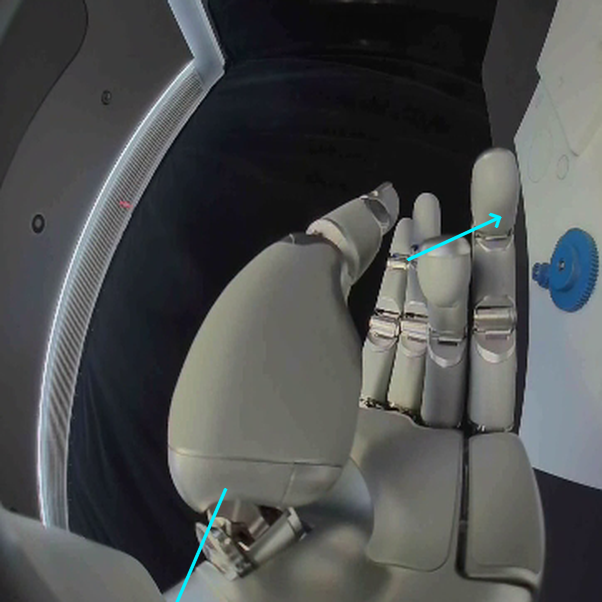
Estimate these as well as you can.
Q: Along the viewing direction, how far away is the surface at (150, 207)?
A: 104.1cm
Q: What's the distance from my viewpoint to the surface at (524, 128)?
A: 19.5cm
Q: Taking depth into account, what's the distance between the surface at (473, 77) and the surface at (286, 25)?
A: 91.2cm
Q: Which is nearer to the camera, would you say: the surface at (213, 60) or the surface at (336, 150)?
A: the surface at (336, 150)
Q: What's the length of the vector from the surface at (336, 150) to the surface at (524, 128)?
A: 60.7cm
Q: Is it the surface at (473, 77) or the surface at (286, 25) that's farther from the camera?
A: the surface at (286, 25)
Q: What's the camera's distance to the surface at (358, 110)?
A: 72.3cm
